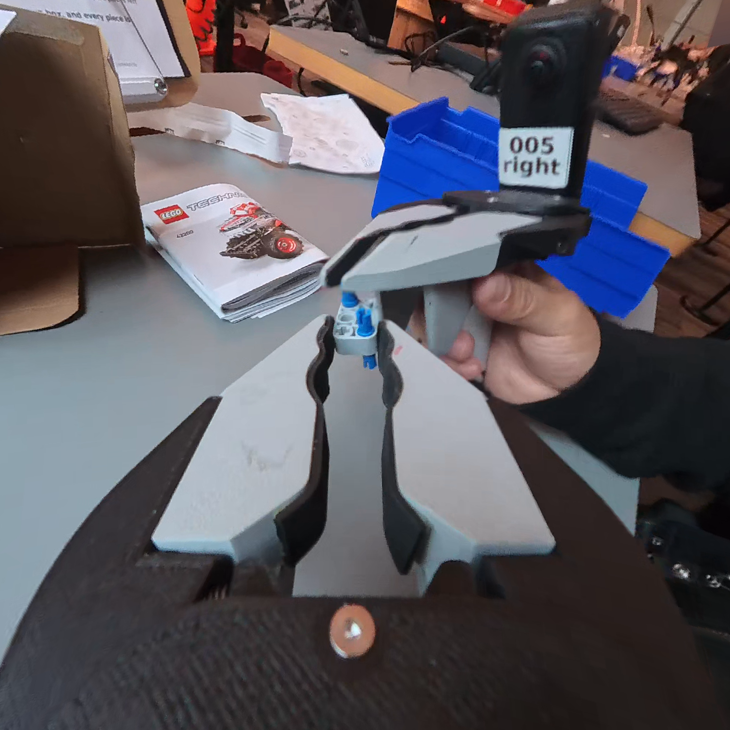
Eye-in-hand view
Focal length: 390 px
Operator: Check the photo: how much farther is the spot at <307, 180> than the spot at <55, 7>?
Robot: 18.5 cm
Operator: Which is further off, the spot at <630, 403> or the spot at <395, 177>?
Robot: the spot at <395, 177>
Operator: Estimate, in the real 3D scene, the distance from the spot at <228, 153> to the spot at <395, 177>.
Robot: 21.0 cm
